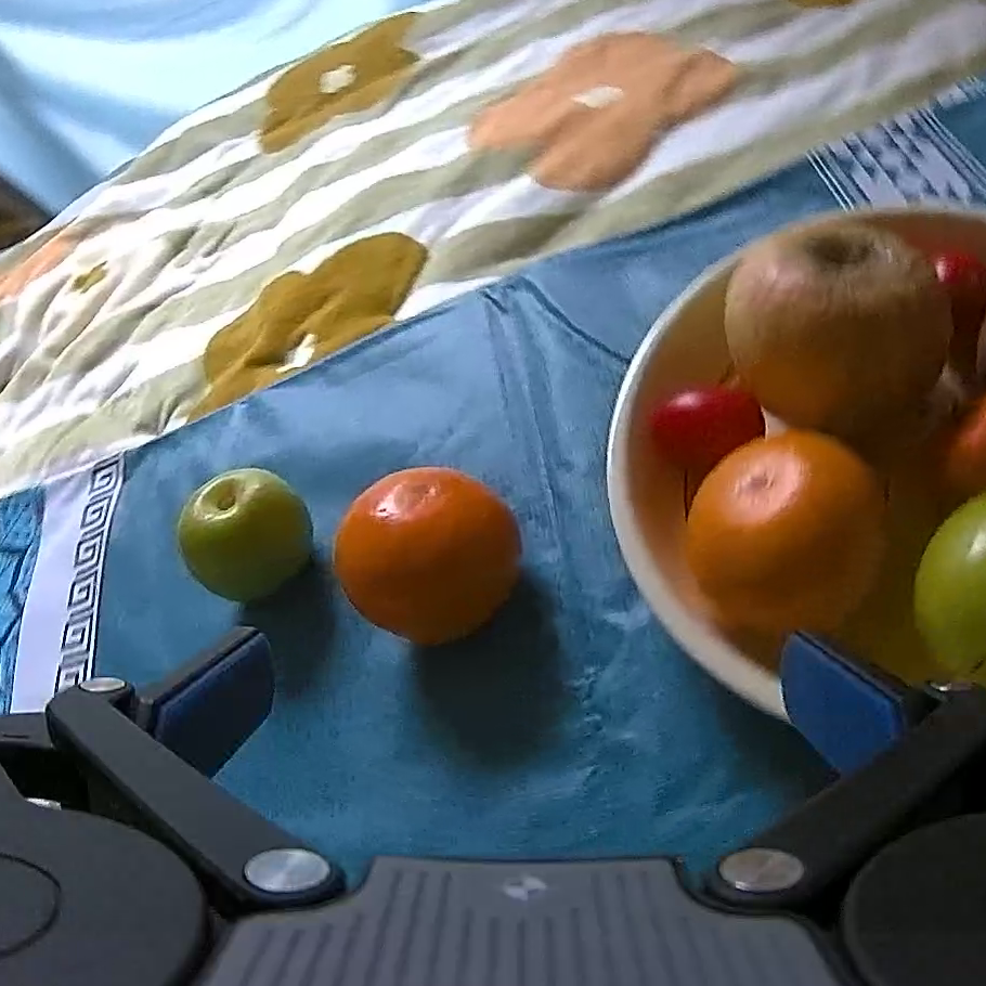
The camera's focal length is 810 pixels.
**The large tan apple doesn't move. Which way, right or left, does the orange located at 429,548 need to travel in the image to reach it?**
right

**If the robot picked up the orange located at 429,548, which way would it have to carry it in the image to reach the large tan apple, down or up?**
up

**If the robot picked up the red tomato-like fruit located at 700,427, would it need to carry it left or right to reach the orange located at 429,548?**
left

